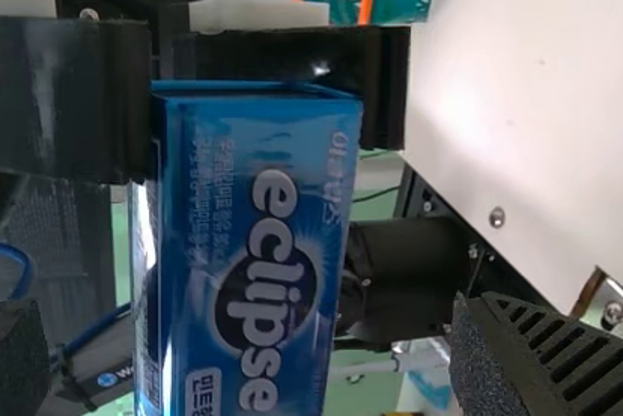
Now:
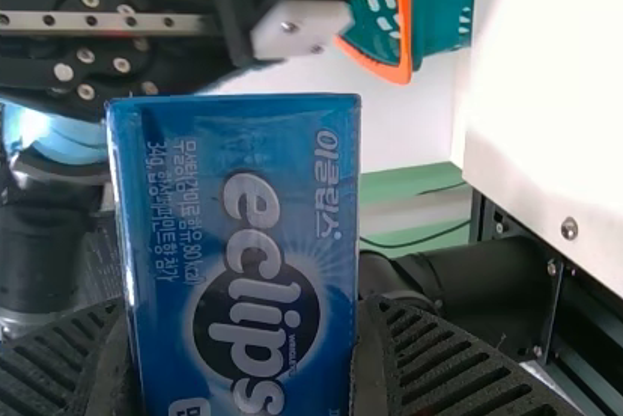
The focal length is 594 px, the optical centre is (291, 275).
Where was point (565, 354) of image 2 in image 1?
hidden
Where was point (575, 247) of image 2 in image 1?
[499, 236]
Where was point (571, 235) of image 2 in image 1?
[497, 224]
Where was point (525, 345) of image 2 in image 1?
[436, 322]
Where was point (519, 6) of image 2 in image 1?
out of view
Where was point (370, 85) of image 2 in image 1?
hidden
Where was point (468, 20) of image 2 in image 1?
out of view
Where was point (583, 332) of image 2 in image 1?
hidden
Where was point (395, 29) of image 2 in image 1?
out of view
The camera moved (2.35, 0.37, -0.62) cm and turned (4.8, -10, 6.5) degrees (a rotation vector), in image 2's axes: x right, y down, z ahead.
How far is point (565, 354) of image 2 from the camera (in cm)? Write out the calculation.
In image 1: hidden, so can't triangulate
Depth by eye ≈ 42.0 cm
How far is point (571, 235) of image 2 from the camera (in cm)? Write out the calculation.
In image 1: (497, 224)
Lens distortion: small
Corrected for the turn = (497, 224) rotated by (-4.8, 10, -6.5) degrees = (615, 241)
Parallax in x = 615 − 571 = 44 px
Pixels from centre = 615 − 291 = 324 px
Depth = (focal length × move right − pixels from centre × move ahead) / parallax = (594 × 2.35 − 324 × (-0.62)) / 44 = (1395.9 − (-200.88)) / 44 = 1596.78 / 44 = 36.3 cm
